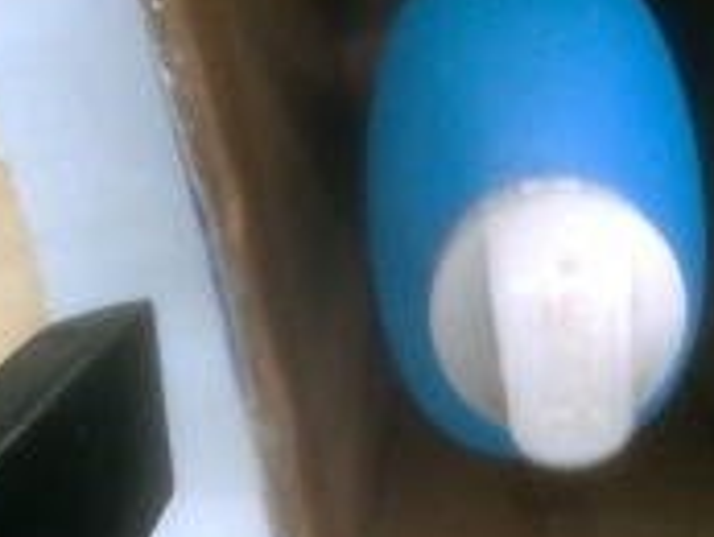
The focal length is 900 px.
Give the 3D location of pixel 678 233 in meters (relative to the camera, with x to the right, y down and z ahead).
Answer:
(0.044, -0.005, 0.119)

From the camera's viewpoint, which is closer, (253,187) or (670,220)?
(670,220)

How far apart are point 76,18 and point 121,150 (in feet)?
0.15

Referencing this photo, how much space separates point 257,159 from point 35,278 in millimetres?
208

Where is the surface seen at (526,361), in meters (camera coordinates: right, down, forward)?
(0.020, 0.011, 0.105)

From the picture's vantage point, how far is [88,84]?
1.032ft

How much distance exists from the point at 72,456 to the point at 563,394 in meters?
0.06

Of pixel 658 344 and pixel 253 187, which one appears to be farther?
pixel 253 187

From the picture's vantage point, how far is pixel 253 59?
0.18 meters

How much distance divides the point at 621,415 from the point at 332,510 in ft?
0.28

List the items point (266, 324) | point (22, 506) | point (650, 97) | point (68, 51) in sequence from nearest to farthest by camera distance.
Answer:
point (22, 506) → point (650, 97) → point (266, 324) → point (68, 51)

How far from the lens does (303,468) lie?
164 millimetres

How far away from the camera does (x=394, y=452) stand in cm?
22.8

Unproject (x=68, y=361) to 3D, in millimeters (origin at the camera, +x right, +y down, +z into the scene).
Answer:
(-27, 9, 87)

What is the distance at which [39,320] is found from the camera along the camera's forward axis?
1.154 feet

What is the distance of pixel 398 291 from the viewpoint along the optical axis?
128 mm

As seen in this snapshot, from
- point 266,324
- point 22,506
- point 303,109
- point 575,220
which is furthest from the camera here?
point 303,109

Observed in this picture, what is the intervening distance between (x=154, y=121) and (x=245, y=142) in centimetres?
16.4

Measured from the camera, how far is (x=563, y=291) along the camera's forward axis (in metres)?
0.10

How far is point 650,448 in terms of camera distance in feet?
0.67

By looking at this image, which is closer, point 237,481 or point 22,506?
point 22,506

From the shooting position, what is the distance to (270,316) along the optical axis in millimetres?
159

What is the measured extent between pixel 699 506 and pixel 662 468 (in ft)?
0.05
